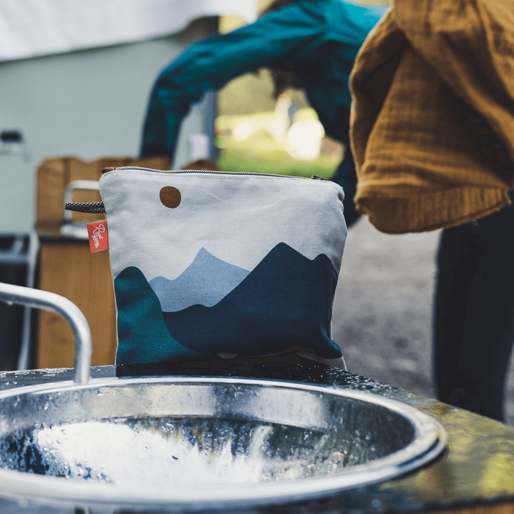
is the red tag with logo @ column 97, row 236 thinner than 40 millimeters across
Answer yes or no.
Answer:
Yes.
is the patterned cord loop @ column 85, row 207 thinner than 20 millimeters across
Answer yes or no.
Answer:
Yes.
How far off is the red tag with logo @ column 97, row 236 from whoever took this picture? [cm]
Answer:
I'd say 88.1 centimeters.
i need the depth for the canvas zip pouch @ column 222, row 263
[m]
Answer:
0.854 meters from the camera.
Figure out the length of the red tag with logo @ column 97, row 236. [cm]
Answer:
It's 2.8 centimeters long.
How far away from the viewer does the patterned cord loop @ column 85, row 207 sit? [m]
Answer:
Estimated at 0.874 meters.
